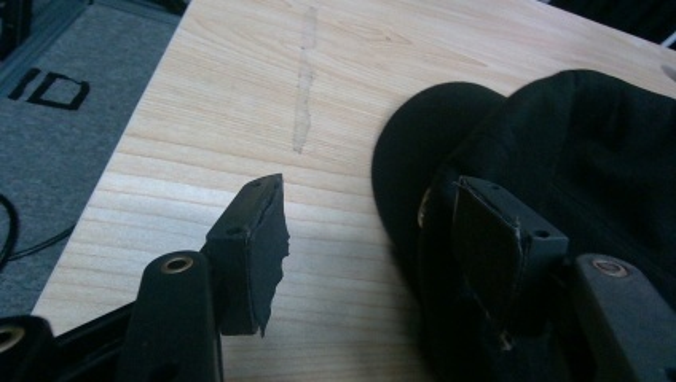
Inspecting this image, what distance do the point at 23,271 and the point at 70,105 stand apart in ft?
1.642

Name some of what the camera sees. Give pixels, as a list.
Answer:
- hat (592, 134)

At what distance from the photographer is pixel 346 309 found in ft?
0.464

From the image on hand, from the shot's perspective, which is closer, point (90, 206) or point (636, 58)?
point (90, 206)

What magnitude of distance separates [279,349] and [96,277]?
70 millimetres

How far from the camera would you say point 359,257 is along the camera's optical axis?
0.515ft

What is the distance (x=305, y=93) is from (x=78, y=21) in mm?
1403

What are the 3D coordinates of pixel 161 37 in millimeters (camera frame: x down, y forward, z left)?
(-563, 1257, 640)

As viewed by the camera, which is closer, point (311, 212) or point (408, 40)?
point (311, 212)

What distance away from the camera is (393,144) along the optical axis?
20.1 cm

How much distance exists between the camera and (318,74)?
22.2 centimetres

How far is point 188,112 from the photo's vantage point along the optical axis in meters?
0.173

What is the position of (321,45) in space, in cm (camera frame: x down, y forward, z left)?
(-10.2, 24.1, 1.0)

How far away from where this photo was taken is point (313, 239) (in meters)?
0.155

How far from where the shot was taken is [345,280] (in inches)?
5.84

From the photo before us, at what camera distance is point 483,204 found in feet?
0.284

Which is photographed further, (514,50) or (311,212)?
(514,50)

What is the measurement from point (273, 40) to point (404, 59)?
0.100 m
